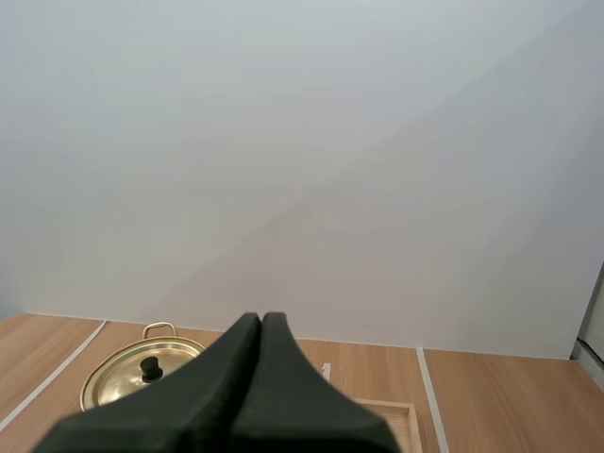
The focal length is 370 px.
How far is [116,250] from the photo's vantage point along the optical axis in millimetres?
668

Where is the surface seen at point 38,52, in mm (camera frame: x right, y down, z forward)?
(-401, -266, 542)

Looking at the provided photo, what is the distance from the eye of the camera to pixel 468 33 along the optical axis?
46.9 centimetres

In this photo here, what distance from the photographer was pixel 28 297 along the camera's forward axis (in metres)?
0.741

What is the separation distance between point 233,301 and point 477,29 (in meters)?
0.569

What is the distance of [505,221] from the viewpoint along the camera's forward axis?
0.558 m

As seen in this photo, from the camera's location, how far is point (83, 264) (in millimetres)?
690

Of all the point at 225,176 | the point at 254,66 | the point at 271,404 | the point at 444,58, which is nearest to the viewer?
the point at 271,404

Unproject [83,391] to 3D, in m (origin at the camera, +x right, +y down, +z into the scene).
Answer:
(-0.291, 0.211, 0.473)

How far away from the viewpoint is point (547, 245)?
56.4 centimetres

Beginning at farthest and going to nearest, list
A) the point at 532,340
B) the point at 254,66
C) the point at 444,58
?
the point at 532,340 → the point at 254,66 → the point at 444,58

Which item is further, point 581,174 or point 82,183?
point 82,183

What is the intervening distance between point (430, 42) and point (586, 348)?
0.564 metres

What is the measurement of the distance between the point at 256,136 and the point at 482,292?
0.448m

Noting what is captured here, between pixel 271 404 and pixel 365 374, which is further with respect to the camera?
pixel 365 374

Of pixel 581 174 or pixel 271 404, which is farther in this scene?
pixel 581 174

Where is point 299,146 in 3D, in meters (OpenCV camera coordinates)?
(-0.010, -0.126, 0.552)

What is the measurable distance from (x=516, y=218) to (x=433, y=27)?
30.2 cm

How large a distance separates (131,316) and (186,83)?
18.35 inches

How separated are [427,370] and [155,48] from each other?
65.7 centimetres

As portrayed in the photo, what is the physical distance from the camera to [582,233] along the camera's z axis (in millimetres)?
550

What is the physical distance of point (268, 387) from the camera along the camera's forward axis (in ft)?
0.224

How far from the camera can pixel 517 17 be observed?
45.6cm
